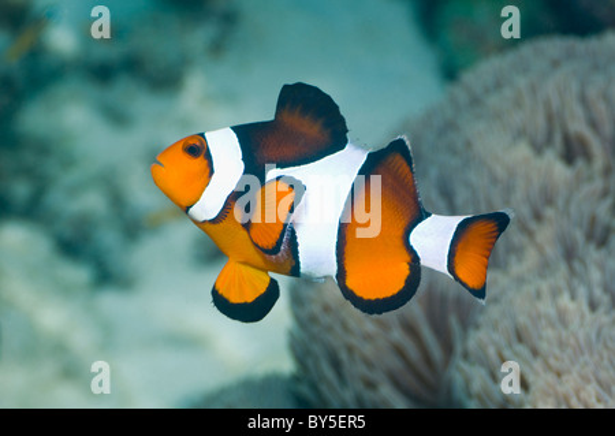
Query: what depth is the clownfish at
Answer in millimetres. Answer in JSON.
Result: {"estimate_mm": 176}
